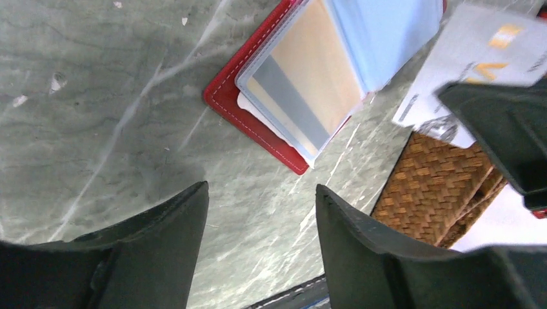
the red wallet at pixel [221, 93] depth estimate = 5.1 in
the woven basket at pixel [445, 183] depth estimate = 11.0 in
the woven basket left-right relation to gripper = right
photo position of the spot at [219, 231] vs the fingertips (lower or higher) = lower
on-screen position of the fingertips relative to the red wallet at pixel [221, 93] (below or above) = below
